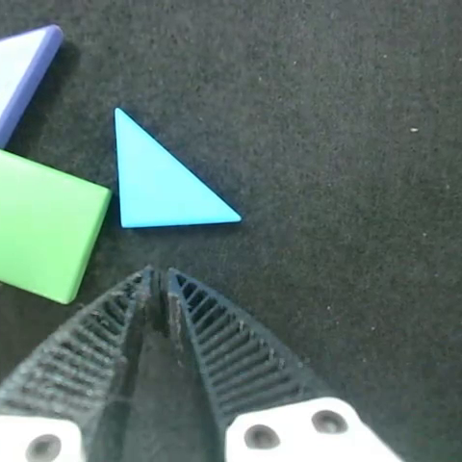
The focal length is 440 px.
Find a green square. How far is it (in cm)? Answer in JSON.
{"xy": [34, 223], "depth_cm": 13.0}
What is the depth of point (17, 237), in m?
0.131
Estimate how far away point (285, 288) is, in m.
0.136
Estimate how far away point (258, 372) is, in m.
0.089
